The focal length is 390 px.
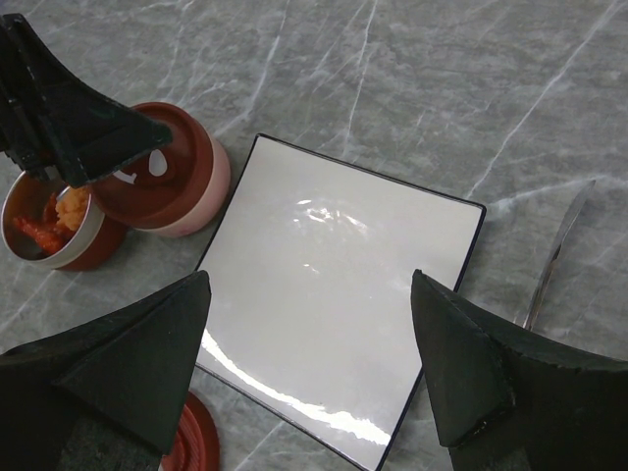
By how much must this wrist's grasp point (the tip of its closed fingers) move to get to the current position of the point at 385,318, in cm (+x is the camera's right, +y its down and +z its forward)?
(5.6, 4.9, 15.7)

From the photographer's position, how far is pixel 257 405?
32.8 centimetres

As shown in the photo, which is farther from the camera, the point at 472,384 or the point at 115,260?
the point at 115,260

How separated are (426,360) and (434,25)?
0.354m

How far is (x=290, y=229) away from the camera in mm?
343

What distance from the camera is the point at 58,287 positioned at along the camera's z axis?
1.355ft

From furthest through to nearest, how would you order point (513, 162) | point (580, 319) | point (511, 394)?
point (513, 162) → point (580, 319) → point (511, 394)

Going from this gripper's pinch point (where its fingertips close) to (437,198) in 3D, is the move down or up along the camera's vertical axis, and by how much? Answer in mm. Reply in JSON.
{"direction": "up", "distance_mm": 46}

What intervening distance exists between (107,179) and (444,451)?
0.340 m

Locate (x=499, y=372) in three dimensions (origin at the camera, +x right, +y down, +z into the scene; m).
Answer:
(0.034, 0.026, 0.072)

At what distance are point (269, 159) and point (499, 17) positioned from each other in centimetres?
25.2

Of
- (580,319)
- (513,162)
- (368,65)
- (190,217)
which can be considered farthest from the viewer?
(368,65)

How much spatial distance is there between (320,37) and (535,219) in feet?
0.905

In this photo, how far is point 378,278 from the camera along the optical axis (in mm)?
315

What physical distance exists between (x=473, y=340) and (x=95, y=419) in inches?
3.17

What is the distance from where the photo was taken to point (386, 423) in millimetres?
280

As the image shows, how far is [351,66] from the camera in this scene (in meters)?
0.384

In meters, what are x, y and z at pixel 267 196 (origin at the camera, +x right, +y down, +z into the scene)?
(-0.049, -0.034, 0.353)

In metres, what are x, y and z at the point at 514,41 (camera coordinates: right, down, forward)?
(0.175, -0.174, 0.346)

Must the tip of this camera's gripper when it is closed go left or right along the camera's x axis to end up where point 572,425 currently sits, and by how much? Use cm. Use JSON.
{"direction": "right", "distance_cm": 4.2}

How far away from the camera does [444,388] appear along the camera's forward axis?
0.105m

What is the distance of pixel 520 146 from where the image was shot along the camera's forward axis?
0.323 metres

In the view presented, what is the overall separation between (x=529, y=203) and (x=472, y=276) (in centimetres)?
7.5

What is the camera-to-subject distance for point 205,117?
41.6cm

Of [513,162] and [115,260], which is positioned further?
[115,260]

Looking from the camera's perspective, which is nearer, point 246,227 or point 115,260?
point 246,227

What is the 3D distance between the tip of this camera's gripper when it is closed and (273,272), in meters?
0.194
